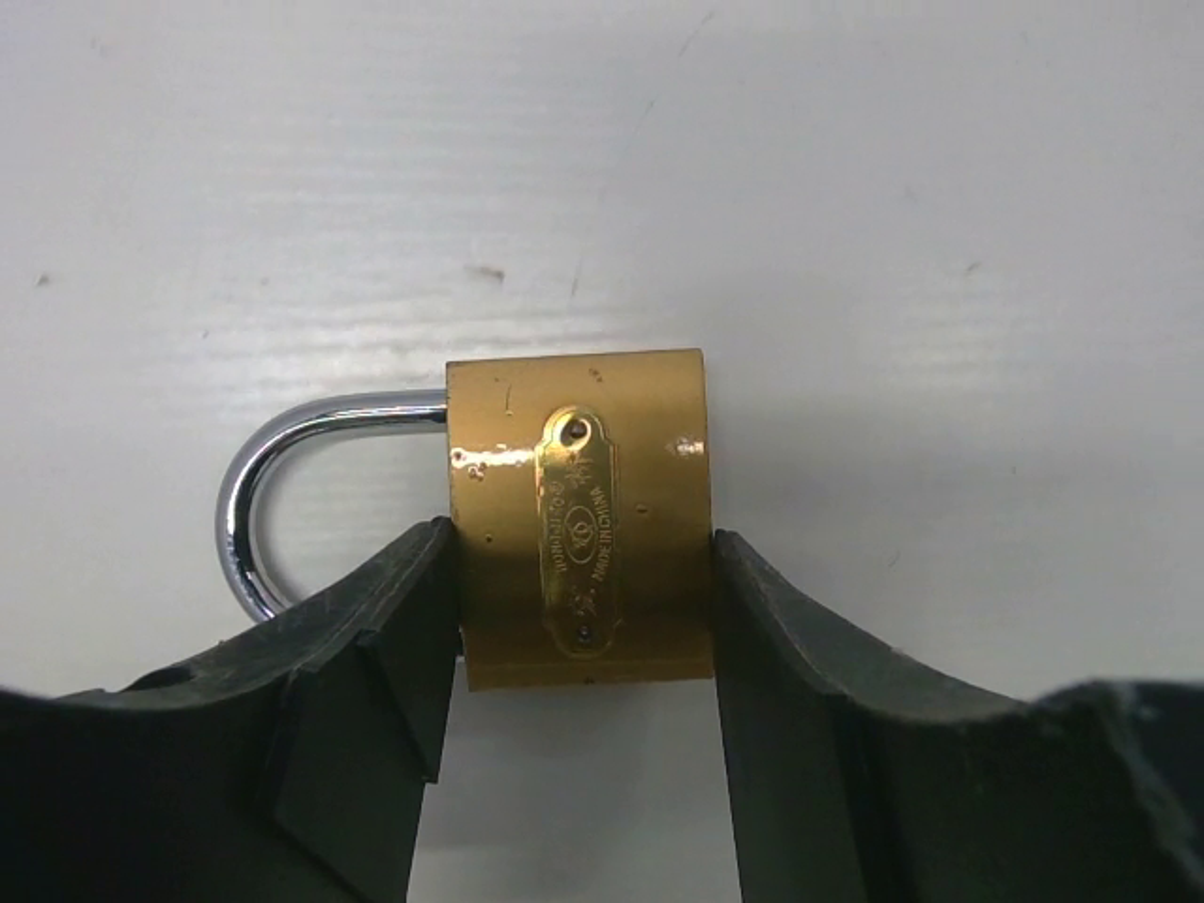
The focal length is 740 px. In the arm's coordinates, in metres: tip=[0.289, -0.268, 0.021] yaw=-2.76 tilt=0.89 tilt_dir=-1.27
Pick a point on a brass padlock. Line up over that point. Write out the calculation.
Brass padlock: at (578, 456)
Going straight down, the gripper lands at: (587, 538)
Offset right in the image ≈ -0.002 m
Offset up in the image ≈ 0.016 m
Image right, in the arm's axes = (cos(yaw), sin(yaw)) = (cos(-2.76), sin(-2.76)) = (-0.928, -0.372)
Image up, in the arm's axes = (-sin(yaw), cos(yaw)) = (0.372, -0.928)
Move = offset right × image right + offset up × image up = -0.002 × (-0.928, -0.372) + 0.016 × (0.372, -0.928) = (0.008, -0.014) m
Goal = tip + move = (0.289, -0.268) + (0.008, -0.014) = (0.297, -0.282) m
Length of the move = √(0.008² + (-0.014)²) = 0.016 m
Lined up to begin with (within 0.02 m)? 0.016 < 0.02, so yes
